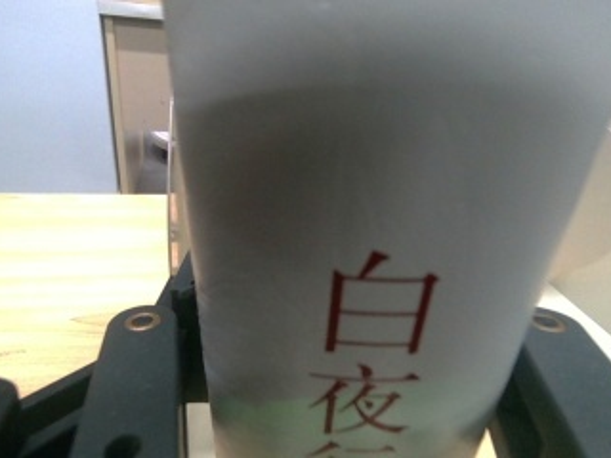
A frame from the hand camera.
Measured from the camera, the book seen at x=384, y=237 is 0.046 m away.
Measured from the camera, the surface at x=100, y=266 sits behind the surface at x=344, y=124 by 0.262 m.
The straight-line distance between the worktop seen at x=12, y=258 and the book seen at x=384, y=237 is 0.338 m.
